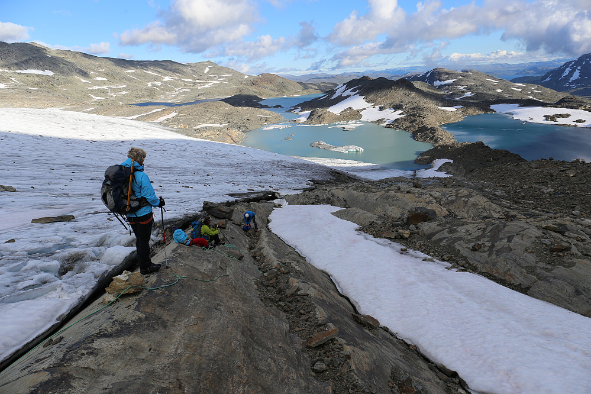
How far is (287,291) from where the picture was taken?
21.2 ft

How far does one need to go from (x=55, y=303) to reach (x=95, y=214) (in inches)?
216

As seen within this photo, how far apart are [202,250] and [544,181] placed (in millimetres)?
22288

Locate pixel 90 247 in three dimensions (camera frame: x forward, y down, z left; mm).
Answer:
(6672, 1250, 5072)

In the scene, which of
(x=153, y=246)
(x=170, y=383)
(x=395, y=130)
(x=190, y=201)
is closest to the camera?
(x=170, y=383)

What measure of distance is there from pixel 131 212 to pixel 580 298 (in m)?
10.9

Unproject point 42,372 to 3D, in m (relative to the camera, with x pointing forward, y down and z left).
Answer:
(2.88, 1.87, 2.69)

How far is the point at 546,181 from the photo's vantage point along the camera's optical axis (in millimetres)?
18078

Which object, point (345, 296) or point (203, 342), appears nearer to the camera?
point (203, 342)

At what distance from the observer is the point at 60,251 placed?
20.5ft

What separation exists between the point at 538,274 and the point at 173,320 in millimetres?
9787

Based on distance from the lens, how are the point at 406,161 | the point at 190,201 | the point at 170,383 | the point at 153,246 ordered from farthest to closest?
the point at 406,161, the point at 190,201, the point at 153,246, the point at 170,383

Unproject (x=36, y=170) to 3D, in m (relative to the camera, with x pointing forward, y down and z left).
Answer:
(14.98, -1.46, 14.37)

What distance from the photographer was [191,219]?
10.5m

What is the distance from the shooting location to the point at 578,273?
7.50 meters

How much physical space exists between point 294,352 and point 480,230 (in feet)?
29.6

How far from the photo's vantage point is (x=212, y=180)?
2142cm

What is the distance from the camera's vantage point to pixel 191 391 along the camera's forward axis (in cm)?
326

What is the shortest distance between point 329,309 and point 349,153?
159 ft

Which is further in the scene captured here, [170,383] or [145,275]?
[145,275]

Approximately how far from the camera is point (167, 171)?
2219 centimetres

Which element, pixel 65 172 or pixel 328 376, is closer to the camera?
pixel 328 376

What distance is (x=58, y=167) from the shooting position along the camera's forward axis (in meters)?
16.9
